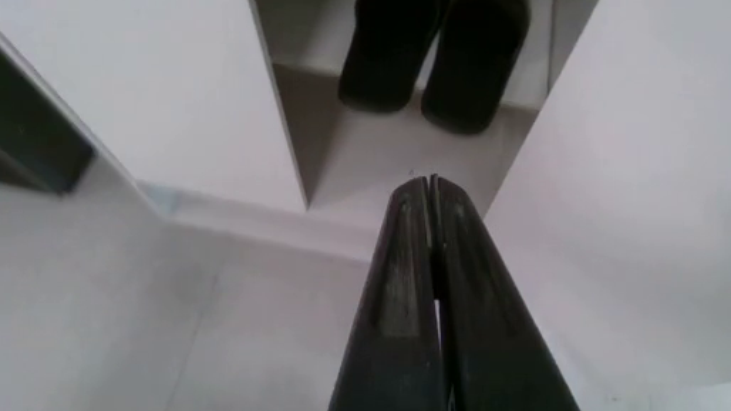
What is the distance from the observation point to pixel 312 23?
50.0 centimetres

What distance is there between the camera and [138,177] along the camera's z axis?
0.74 meters

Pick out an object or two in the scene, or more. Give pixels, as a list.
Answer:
- open door (683,177)

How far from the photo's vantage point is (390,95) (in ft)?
1.48

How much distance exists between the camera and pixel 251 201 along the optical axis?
696 millimetres

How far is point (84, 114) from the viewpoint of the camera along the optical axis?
633 millimetres

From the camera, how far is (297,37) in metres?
0.50

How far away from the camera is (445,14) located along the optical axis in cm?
44.4

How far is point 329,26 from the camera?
19.62 inches
